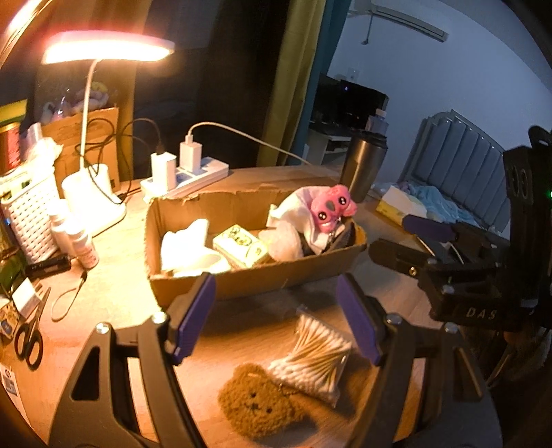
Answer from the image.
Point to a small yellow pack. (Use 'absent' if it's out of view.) (241, 244)
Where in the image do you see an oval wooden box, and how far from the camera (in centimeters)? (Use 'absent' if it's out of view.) absent
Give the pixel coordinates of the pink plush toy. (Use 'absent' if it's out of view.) (333, 206)
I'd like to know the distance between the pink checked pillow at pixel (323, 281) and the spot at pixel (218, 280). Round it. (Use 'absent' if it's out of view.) absent
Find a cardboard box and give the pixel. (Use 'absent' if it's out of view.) (241, 206)
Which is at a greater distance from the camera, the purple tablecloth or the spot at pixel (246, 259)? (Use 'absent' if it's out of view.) absent
